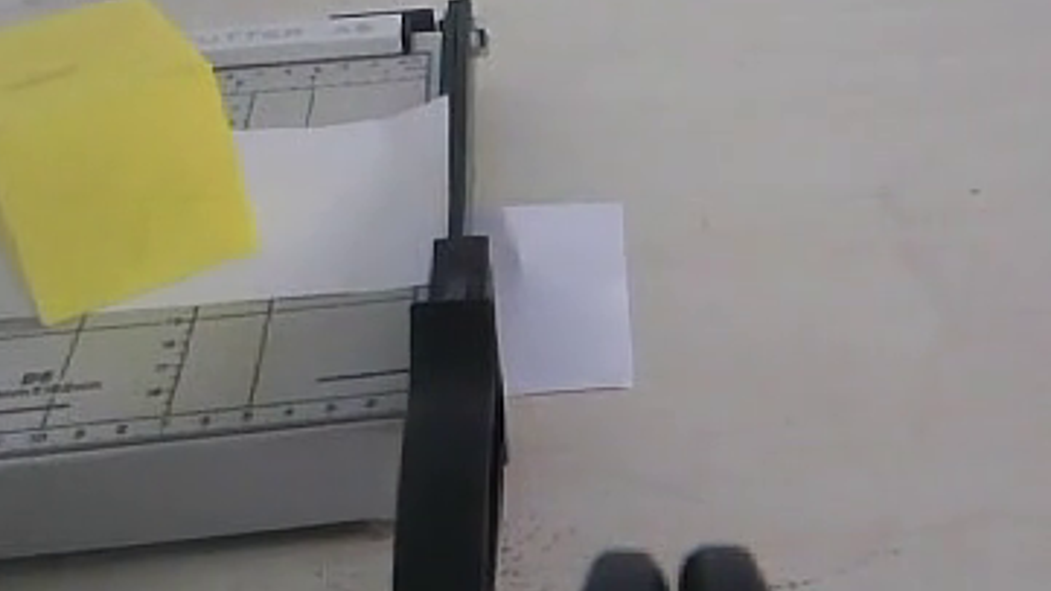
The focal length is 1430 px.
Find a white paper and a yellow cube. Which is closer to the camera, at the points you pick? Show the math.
White paper: at (560, 263), depth ≈ 47.4 cm
Yellow cube: at (88, 117), depth ≈ 37.6 cm
Comparison: 37.6 < 47.4
Closer to the camera: yellow cube
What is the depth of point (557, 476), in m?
0.392
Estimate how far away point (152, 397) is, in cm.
36.7
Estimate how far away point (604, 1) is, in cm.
63.9
